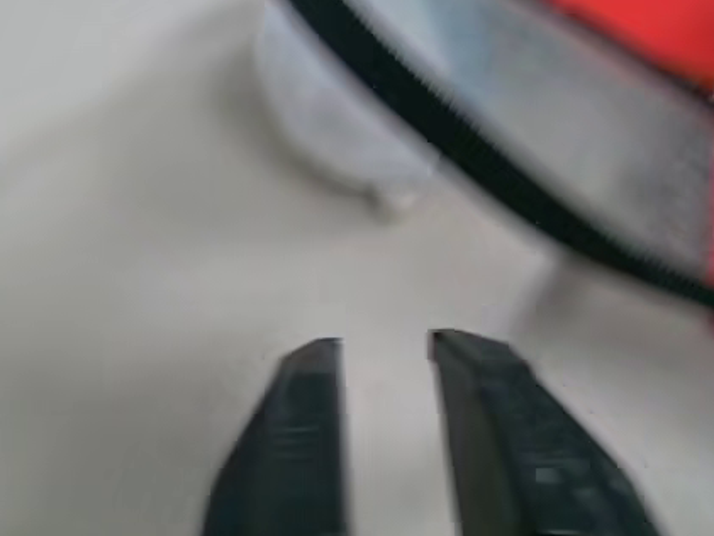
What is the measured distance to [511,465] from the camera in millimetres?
68

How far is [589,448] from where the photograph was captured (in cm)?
7.1

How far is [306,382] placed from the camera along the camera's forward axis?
0.262ft

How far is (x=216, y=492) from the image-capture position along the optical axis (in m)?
0.07

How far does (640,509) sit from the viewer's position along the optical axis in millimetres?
65

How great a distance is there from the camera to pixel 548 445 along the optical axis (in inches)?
2.77

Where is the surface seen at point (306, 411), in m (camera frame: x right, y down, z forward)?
(-0.006, 0.016, 0.074)

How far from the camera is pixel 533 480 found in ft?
0.22

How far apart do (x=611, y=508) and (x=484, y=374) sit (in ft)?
0.07

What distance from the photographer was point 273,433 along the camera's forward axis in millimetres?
71

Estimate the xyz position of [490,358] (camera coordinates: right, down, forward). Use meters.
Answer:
(0.017, 0.012, 0.085)

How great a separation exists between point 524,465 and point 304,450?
22mm

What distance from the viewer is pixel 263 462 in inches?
2.64

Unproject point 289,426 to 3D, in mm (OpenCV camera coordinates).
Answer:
(-7, 17, 72)
